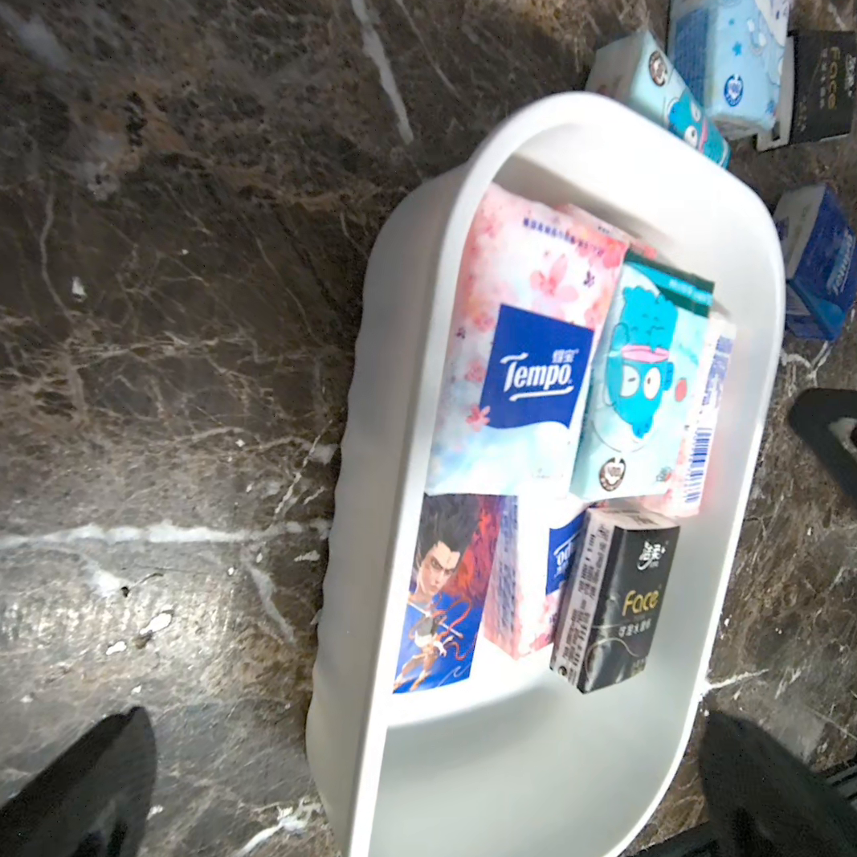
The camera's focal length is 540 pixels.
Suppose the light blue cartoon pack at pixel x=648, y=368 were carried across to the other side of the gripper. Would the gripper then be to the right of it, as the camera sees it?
yes
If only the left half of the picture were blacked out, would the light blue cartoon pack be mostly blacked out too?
no
